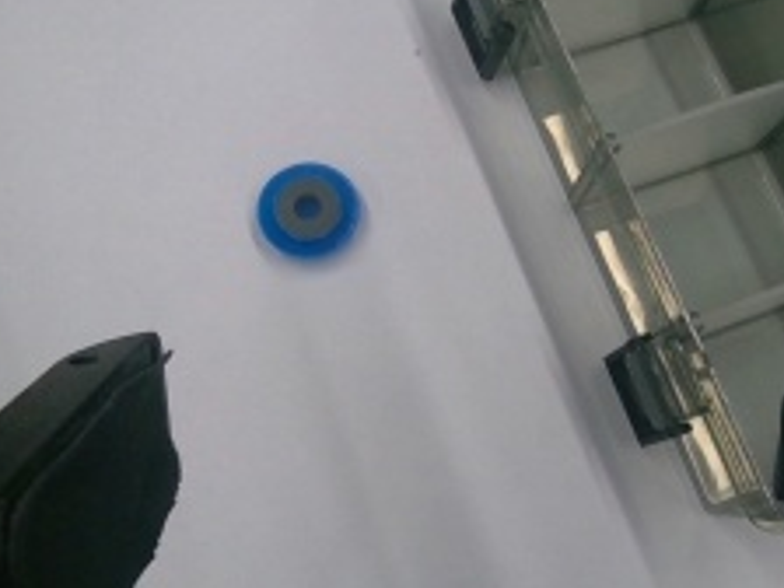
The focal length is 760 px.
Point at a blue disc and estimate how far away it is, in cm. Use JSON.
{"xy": [309, 201], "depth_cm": 21.8}
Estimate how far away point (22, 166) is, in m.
0.224
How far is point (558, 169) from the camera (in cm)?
22.8
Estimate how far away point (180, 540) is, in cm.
20.0
